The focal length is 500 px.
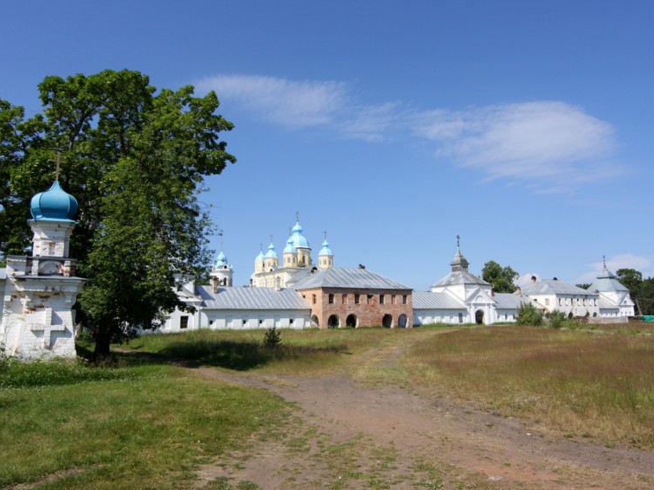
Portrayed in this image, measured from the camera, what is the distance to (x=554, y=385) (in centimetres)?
1251

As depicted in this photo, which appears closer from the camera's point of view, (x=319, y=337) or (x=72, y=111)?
(x=72, y=111)

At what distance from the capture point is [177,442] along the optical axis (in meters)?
7.16

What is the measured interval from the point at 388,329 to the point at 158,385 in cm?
3219

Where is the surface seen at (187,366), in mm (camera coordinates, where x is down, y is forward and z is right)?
(4137, 16952, -4739)

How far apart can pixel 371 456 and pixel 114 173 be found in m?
12.8

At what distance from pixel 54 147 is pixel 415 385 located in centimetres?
1513

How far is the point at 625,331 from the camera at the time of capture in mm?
37194

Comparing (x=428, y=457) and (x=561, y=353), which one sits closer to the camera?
(x=428, y=457)

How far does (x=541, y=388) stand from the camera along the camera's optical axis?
40.7 ft

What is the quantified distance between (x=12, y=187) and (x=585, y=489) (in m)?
17.9

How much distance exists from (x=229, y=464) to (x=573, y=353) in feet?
52.3

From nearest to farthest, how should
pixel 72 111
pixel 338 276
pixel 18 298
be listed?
1. pixel 18 298
2. pixel 72 111
3. pixel 338 276

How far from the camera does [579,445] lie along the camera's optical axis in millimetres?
8036

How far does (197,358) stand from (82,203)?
740 cm

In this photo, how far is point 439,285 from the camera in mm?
60782

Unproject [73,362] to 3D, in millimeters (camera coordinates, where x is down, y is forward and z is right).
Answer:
(2876, 12149, -6203)

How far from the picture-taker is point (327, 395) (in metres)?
12.5

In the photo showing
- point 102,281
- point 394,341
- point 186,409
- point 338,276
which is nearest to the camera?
point 186,409

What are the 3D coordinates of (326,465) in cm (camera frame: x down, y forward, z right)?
(290, 661, -1)

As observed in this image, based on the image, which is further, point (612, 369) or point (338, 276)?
point (338, 276)

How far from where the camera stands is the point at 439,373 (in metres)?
15.9

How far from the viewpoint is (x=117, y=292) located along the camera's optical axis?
48.0ft
